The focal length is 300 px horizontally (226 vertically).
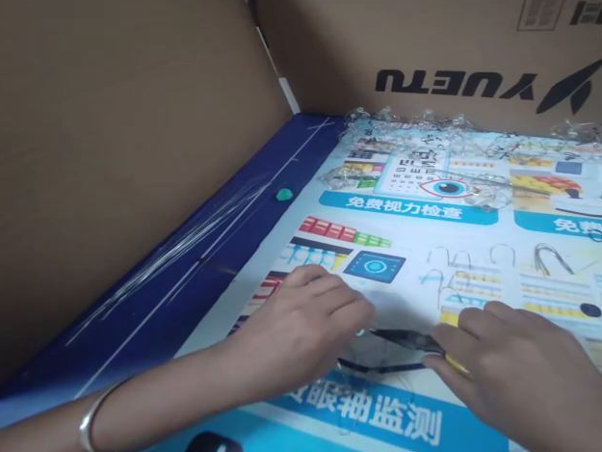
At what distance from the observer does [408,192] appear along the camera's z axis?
42.7cm

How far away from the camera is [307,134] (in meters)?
0.62

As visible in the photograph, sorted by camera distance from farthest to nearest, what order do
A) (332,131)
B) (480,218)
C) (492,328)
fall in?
(332,131) > (480,218) > (492,328)

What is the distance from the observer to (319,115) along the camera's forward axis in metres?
0.68

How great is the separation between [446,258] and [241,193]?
0.34 m

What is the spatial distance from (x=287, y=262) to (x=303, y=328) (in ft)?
0.56

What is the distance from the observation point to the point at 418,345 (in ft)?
0.84

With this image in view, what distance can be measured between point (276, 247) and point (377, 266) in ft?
0.45

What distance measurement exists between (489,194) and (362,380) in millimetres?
315

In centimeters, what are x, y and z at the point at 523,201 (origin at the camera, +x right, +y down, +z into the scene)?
(29.9, -3.9, 36.2)

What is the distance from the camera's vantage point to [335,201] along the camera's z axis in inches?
17.76

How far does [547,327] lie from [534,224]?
209 mm

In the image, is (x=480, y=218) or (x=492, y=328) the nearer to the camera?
(x=492, y=328)

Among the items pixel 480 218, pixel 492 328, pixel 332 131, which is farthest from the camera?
pixel 332 131

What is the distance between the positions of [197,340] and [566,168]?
552 millimetres

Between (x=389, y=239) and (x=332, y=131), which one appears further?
(x=332, y=131)

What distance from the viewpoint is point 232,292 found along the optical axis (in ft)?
1.27

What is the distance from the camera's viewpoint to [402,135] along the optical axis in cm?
50.9

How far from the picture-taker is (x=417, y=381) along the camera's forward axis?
27.6 cm

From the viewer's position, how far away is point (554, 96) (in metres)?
0.37

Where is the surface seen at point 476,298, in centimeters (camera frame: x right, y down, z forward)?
(17.9, 9.7, 30.6)

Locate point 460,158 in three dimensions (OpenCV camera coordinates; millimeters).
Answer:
(264, -146, 450)
